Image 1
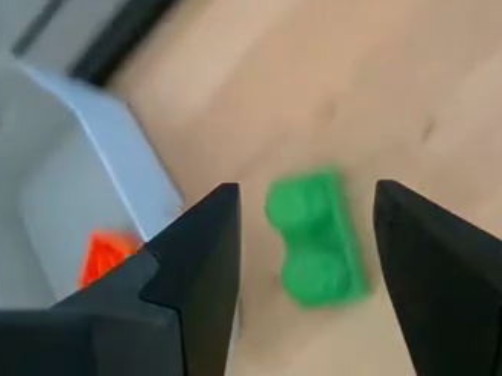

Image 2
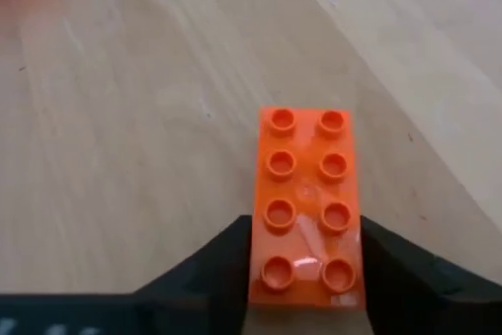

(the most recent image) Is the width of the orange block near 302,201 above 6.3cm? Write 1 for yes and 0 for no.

0

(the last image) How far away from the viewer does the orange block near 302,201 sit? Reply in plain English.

Its depth is about 9.4cm.

